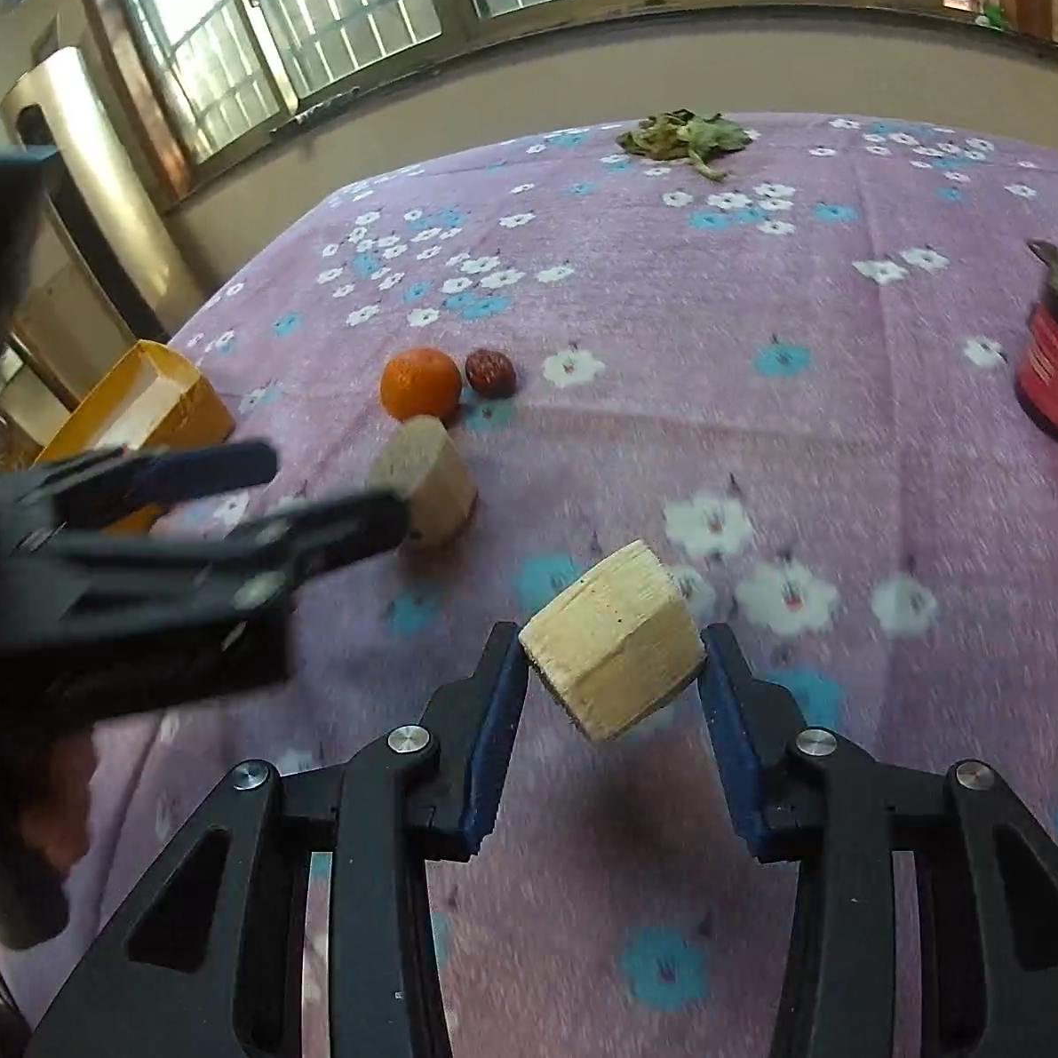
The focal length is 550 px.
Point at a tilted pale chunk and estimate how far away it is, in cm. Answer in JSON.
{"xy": [613, 655], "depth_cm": 10.0}
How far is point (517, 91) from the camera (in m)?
0.97
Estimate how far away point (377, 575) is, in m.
0.18
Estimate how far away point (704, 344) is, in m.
0.22
